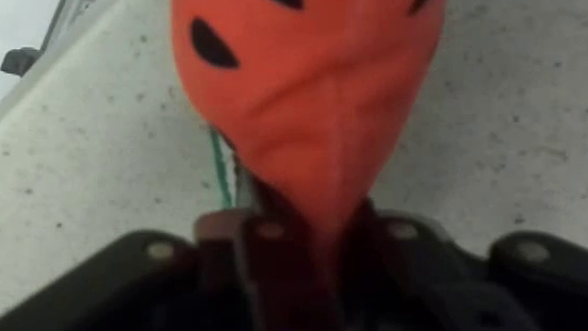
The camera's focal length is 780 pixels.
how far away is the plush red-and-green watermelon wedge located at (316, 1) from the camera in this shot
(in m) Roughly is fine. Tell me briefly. Roughly 0.12m from the viewpoint.
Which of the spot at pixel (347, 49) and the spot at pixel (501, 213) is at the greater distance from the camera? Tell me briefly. The spot at pixel (501, 213), by depth.
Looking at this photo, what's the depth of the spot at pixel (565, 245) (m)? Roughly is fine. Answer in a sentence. The depth is 0.13m.
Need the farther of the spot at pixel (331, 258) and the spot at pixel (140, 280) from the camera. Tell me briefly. The spot at pixel (331, 258), I'd say.
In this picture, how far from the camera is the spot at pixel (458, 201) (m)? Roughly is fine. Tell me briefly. 0.23m.
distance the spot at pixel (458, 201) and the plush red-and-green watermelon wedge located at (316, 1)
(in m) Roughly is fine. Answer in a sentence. It's about 0.13m.
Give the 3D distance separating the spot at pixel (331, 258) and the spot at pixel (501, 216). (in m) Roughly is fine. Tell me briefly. Roughly 0.11m.
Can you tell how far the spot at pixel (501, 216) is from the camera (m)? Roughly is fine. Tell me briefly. Depth: 0.24m.
